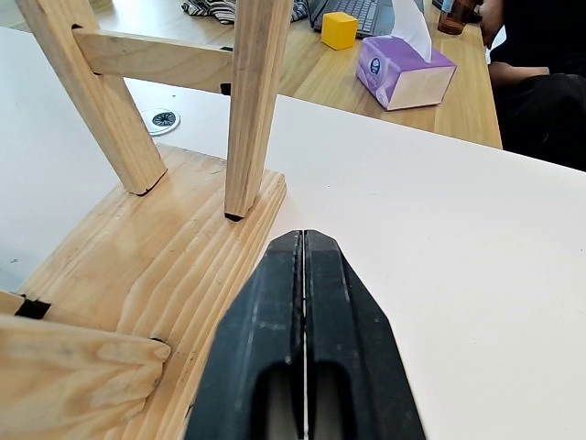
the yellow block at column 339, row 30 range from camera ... 530 mm
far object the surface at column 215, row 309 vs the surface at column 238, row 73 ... the surface at column 215, row 309
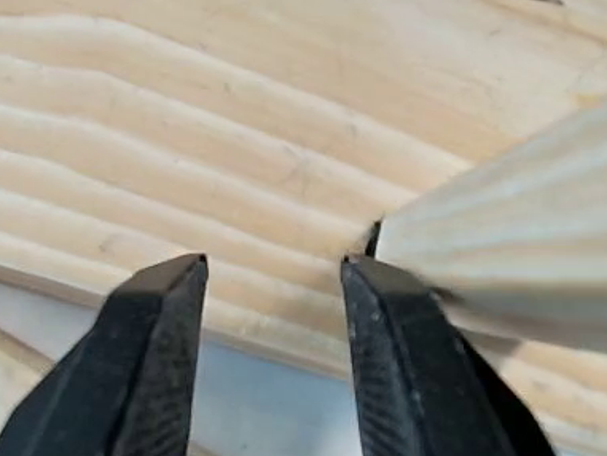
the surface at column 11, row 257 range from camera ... 107 mm
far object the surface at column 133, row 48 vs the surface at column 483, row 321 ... the surface at column 133, row 48
